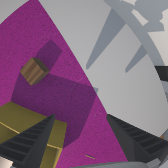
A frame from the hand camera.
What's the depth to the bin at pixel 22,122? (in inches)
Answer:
I'd estimate 5.9 inches.
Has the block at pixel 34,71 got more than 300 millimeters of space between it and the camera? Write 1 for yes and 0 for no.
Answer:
0
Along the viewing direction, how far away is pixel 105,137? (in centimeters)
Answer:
It's 22.8 centimeters away.
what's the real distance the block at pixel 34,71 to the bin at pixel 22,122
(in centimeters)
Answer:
About 10.5 centimeters.
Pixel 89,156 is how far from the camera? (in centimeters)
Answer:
Estimated at 23.8 centimeters.
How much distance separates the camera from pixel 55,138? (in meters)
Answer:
I'd say 0.147 meters.
